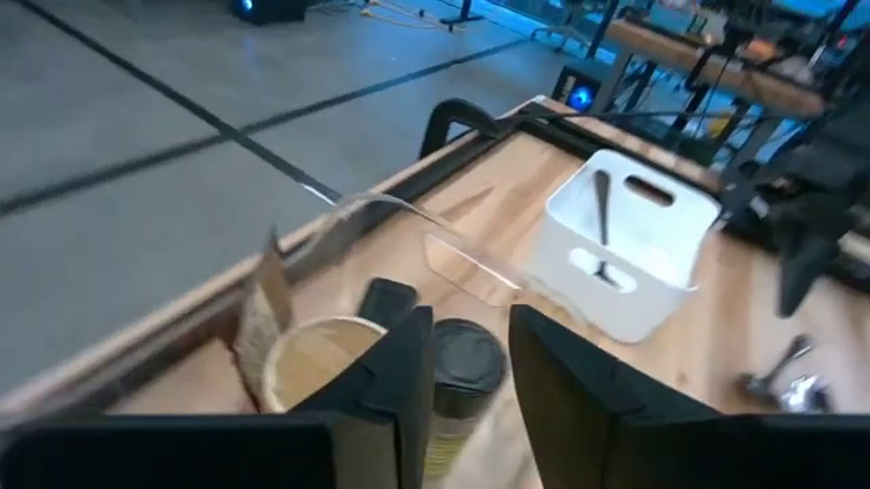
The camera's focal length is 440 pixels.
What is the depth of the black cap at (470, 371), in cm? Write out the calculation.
Real size ≈ 4.4 cm
Endpoints: (470, 322), (470, 417)
Size in pixels = 417 - 322 = 95 px
Depth = focal length × real size / size in pixels = 440 × 4.4 / 95 = 20.4 cm
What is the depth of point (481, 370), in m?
0.20
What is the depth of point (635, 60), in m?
1.70
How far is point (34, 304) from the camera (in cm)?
121.6
